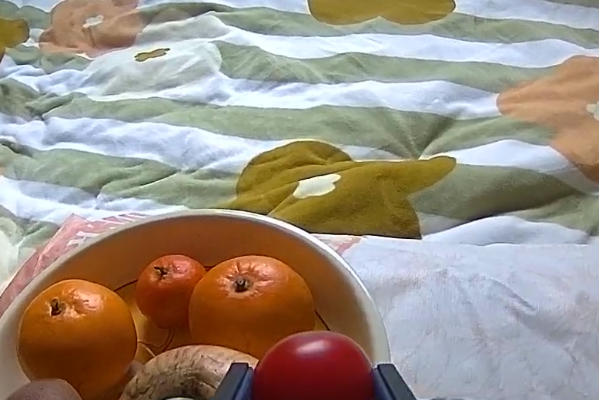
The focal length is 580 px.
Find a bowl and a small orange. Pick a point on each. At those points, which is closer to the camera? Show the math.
Bowl: pixel (110, 259), depth ≈ 30.4 cm
Small orange: pixel (247, 304), depth ≈ 24.4 cm
Comparison: 24.4 < 30.4
Closer to the camera: small orange
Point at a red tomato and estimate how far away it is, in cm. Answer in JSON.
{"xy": [311, 381], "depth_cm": 13.1}
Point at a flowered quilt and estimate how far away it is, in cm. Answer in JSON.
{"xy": [483, 102], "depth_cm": 73.6}
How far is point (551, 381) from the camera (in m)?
0.249
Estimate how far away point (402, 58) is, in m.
0.817
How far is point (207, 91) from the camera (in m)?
0.830
